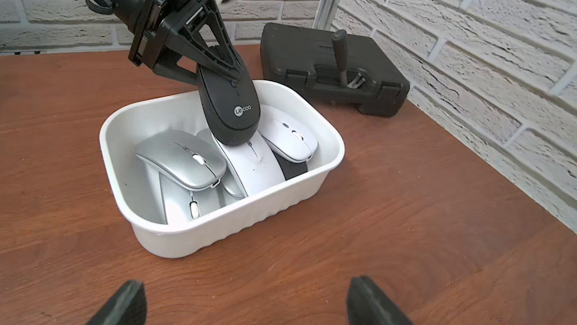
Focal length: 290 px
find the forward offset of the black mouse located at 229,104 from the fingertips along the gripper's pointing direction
8.1 in
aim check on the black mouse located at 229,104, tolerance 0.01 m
no
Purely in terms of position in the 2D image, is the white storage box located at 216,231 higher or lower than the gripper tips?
higher
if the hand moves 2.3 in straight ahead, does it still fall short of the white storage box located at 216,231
yes
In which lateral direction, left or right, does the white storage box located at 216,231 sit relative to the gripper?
left
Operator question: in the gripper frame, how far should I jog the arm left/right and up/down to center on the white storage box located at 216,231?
left by 1.2 in, down by 4.0 in
